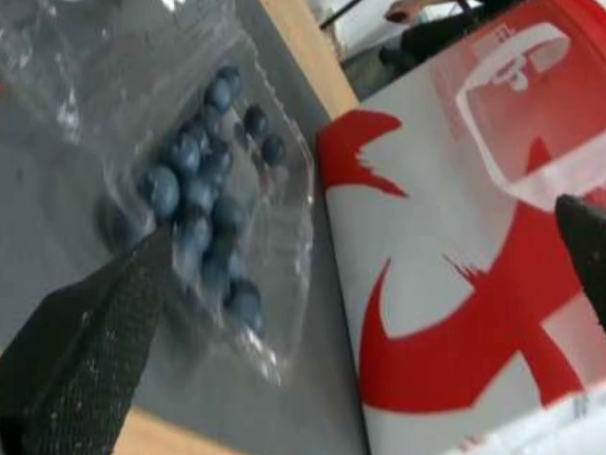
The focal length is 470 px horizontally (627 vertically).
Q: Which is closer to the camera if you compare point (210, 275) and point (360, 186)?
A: point (210, 275)
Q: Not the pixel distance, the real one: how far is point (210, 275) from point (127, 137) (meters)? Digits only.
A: 0.062
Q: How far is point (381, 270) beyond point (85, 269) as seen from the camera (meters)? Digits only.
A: 0.230
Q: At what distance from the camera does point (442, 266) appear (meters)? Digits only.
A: 0.376
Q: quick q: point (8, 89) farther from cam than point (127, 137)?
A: No.
